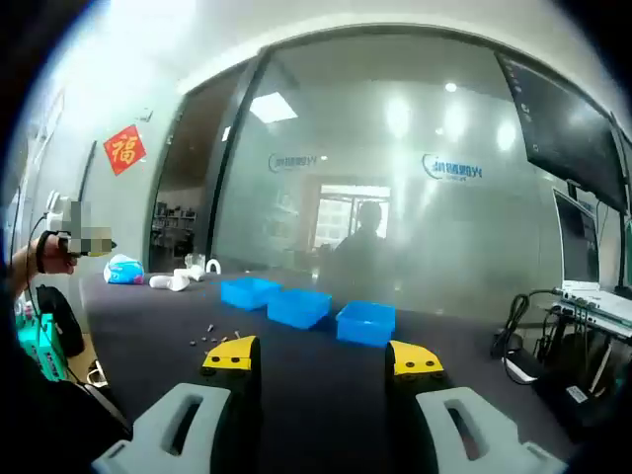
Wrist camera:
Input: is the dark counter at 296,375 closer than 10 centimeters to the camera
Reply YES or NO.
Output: NO
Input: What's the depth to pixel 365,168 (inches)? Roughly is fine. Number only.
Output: 29
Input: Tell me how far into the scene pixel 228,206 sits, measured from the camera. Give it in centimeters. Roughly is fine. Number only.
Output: 94
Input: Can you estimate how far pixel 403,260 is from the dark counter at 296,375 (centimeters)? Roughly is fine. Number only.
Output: 54
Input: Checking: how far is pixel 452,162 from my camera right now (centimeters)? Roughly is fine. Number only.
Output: 63
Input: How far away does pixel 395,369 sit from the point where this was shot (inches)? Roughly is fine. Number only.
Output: 3
